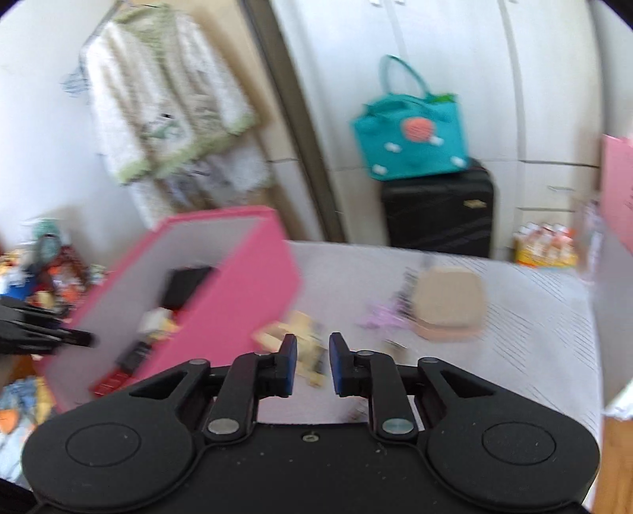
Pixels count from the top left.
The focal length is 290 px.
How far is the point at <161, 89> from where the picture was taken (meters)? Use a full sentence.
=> In this image, the depth of the point at <161, 89> is roughly 0.720m.
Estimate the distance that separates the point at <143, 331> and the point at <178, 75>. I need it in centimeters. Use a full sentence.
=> The straight-line distance between the point at <143, 331> and the point at <178, 75> is 89.7cm.
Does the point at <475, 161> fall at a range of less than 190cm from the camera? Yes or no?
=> yes
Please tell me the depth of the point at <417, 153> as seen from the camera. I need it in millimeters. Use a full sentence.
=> Measured from the camera, the point at <417, 153> is 717mm away.
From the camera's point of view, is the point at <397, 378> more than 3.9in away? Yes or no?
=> no
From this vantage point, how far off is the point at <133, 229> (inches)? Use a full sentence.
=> Looking through the camera, the point at <133, 229> is about 53.2in away.
